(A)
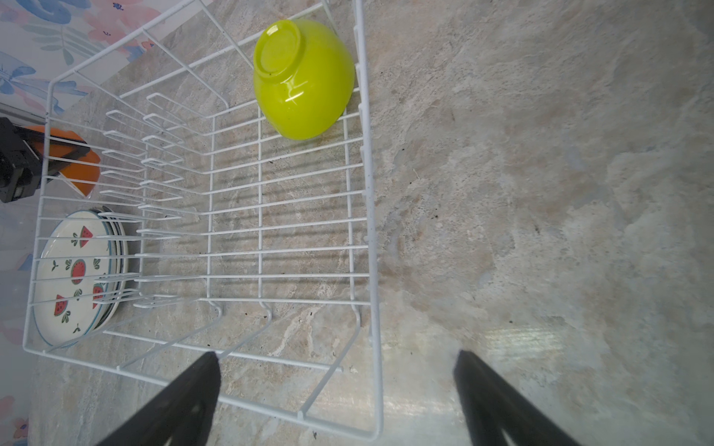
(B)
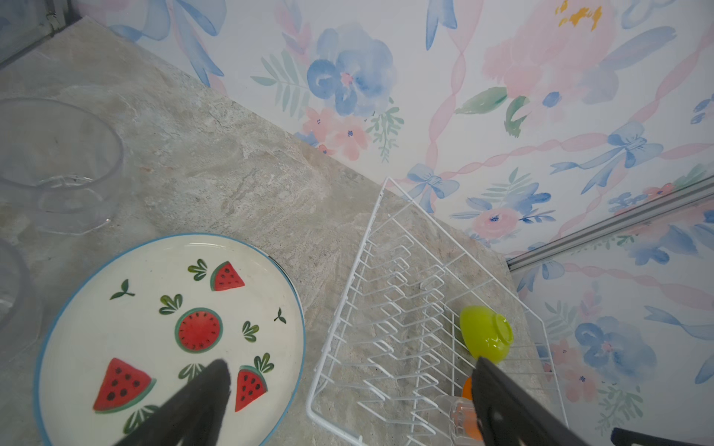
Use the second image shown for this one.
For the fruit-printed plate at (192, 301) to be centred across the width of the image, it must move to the right.
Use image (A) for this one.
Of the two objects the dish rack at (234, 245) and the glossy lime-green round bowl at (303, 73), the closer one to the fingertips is the glossy lime-green round bowl.
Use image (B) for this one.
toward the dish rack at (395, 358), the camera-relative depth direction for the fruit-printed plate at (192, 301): farther
